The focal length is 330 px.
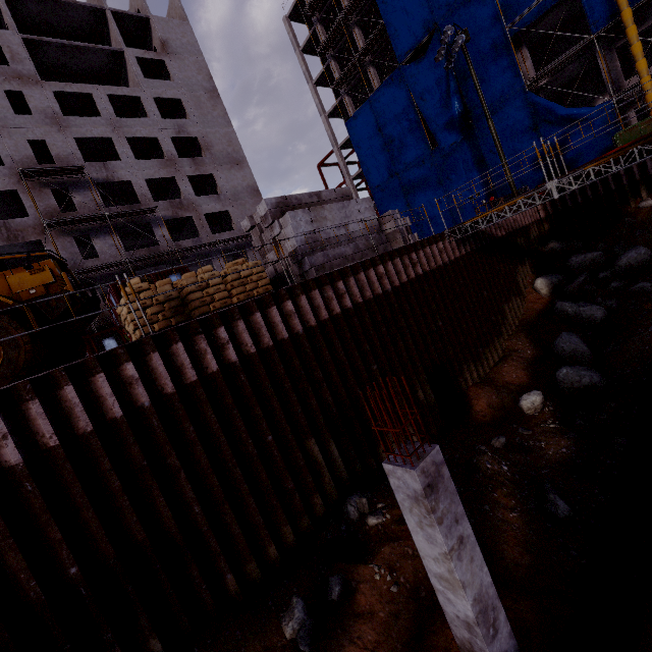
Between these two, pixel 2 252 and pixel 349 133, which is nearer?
pixel 2 252

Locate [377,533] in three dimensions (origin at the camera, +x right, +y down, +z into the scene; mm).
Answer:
(1150, 4635, 7289)

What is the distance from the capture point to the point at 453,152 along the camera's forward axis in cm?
2858

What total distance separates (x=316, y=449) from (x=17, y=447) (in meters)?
5.89

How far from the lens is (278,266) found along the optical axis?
38.1 feet

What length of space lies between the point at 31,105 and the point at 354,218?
31.5 metres

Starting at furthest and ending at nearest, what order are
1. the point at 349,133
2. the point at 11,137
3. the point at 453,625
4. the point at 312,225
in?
the point at 349,133 → the point at 11,137 → the point at 312,225 → the point at 453,625

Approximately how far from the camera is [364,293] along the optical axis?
34.9ft

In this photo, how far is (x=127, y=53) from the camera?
31.1 metres

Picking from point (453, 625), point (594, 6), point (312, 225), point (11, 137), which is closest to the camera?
point (453, 625)

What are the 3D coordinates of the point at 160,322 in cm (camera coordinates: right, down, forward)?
(-402, -9, 791)

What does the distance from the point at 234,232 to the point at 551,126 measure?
2833 cm

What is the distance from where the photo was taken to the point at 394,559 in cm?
652

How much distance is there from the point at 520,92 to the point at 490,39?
14.8 feet

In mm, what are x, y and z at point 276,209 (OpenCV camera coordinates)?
(-1621, -3827, 10695)

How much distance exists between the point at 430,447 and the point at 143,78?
1645 inches

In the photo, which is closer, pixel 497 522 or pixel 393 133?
pixel 497 522

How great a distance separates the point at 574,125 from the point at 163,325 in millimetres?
28914

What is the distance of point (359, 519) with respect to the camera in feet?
24.7

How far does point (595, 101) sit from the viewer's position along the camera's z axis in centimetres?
2536

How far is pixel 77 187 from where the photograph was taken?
26.9 meters

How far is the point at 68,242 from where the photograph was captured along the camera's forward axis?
25.9 meters

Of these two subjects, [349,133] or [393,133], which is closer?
[393,133]
